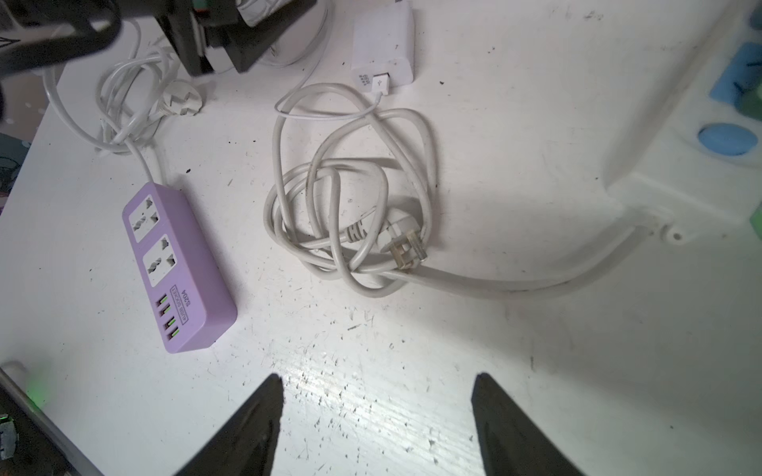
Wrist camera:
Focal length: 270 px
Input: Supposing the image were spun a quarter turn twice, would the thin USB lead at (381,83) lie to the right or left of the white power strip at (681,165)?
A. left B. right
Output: B. right
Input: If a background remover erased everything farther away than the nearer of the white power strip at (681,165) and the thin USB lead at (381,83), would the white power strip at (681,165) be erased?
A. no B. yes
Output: A. no
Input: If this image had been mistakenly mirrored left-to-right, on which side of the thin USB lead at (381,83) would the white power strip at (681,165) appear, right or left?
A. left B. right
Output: A. left
